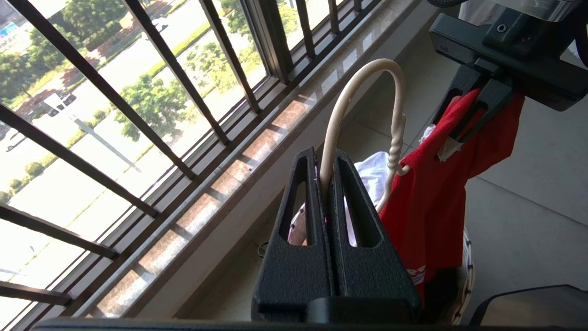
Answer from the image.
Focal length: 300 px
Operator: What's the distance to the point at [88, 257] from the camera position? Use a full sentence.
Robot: The distance between the lens and the point at [88, 257] is 742 millimetres.
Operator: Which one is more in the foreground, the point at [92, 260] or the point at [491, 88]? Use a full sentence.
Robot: Between the point at [92, 260] and the point at [491, 88], the one more in the foreground is the point at [491, 88].
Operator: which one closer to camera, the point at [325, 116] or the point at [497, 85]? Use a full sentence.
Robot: When the point at [325, 116] and the point at [497, 85] are compared by distance to the camera, the closer is the point at [497, 85].
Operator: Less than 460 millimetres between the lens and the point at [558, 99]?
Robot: yep
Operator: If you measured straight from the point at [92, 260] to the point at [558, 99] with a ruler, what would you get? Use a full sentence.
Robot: From the point at [92, 260] to the point at [558, 99] it is 920 millimetres.
